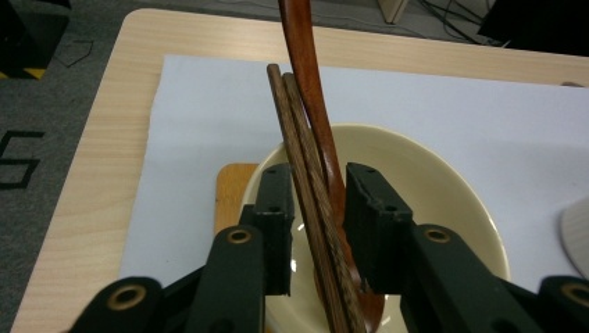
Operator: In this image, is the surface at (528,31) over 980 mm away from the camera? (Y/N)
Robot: Y
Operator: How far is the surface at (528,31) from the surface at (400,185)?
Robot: 1591 mm
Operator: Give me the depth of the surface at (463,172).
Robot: 251 mm
